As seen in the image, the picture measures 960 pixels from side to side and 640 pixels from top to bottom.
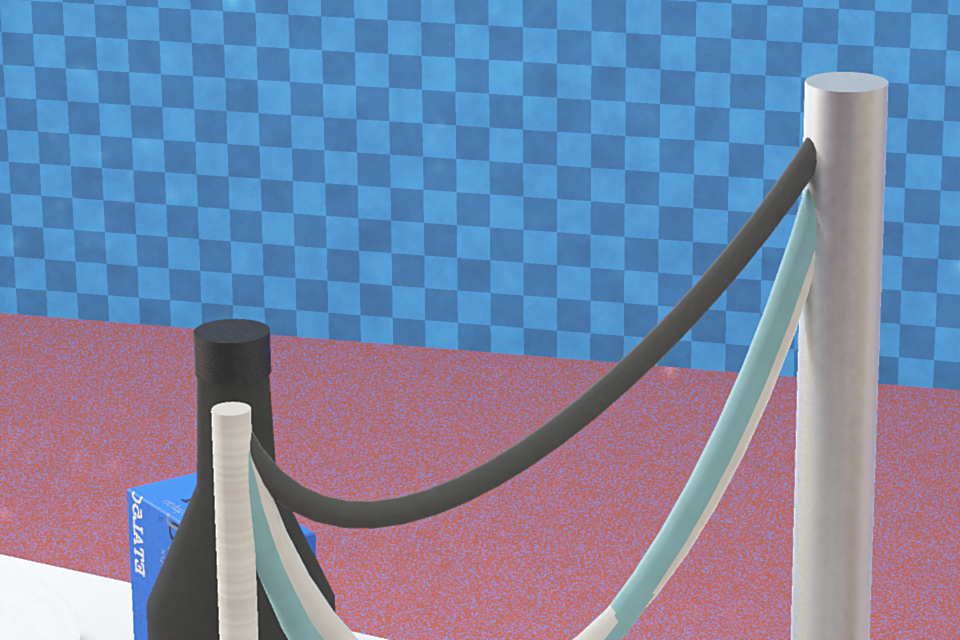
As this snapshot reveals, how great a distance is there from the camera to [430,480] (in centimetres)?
428.7

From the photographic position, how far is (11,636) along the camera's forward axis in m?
1.680

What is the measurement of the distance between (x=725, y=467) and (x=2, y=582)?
76.6 centimetres

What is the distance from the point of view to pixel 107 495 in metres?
4.243

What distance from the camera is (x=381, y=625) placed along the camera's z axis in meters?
3.832

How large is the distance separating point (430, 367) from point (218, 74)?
0.543 m

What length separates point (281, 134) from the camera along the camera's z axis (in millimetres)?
4767

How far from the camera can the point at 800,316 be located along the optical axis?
1.046 m

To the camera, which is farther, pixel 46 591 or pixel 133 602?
pixel 46 591

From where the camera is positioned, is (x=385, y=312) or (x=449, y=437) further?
(x=385, y=312)

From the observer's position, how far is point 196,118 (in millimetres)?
4796

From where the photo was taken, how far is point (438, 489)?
1.013 m

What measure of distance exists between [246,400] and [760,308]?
135.90 inches

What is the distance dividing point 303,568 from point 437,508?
47 mm

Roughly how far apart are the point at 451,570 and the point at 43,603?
230.5 centimetres

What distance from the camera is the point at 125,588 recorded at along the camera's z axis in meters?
1.765

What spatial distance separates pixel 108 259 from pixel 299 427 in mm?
583

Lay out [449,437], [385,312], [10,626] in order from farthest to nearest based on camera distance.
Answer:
[385,312]
[449,437]
[10,626]

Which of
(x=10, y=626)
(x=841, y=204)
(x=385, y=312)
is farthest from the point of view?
(x=385, y=312)

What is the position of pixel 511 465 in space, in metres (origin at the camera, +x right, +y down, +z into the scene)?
(0.010, 0.047, 1.018)

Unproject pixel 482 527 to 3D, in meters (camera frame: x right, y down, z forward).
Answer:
(0.003, 0.269, 4.126)

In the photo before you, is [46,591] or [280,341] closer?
[46,591]

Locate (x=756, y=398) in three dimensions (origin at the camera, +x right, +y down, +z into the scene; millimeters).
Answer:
(91, 26, 1045)
